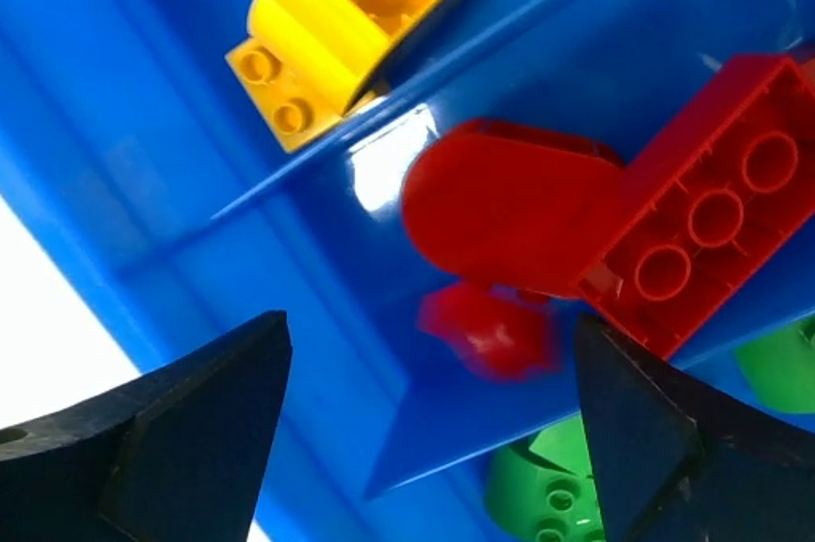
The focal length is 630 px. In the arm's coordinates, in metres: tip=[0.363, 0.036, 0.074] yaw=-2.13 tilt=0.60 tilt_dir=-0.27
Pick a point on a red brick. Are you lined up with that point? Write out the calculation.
Red brick: at (734, 189)
Where the gripper would land if lowered vertically: (450, 290)
Offset right in the image ≈ 0.066 m
Offset up in the image ≈ 0.034 m
Image right, in the arm's axes = (cos(yaw), sin(yaw)) = (cos(-2.13), sin(-2.13)) = (-0.531, -0.848)
Image up, in the arm's axes = (-sin(yaw), cos(yaw)) = (0.848, -0.531)
Move = offset right × image right + offset up × image up = 0.066 × (-0.531, -0.848) + 0.034 × (0.848, -0.531) = (-0.006, -0.074) m
Goal = tip + move = (0.363, 0.036) + (-0.006, -0.074) = (0.357, -0.038) m
Length of the move = √((-0.006)² + (-0.074)²) = 0.074 m
Lined up (within 0.02 m)? 0.074 ≥ 0.02, so no
